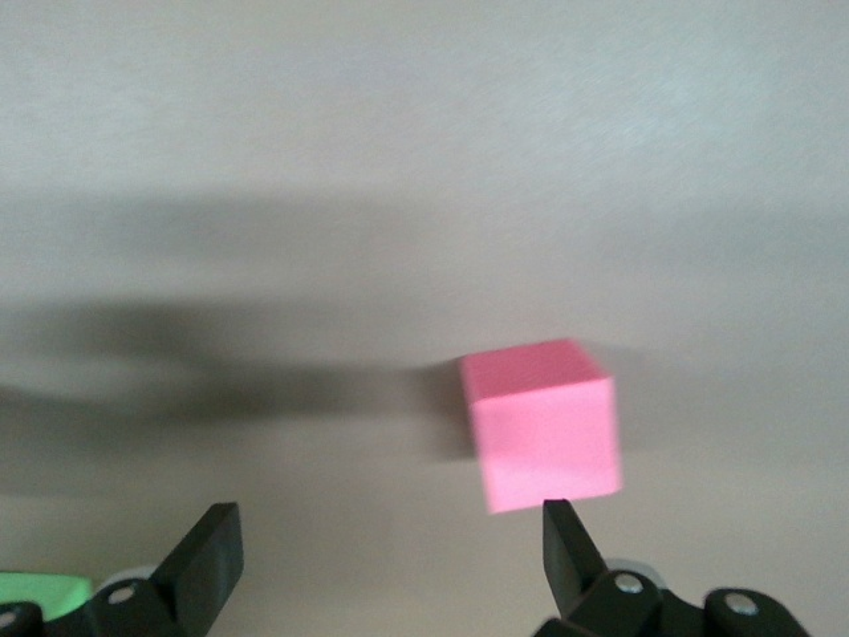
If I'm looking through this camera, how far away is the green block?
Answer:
Roughly 30.4 cm.
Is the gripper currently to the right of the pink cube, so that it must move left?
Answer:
No
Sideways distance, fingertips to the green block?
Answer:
20.8 cm left, more or less.
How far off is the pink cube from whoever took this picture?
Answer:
Its depth is about 22.7 cm.
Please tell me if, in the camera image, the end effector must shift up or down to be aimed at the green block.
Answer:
The answer is down.
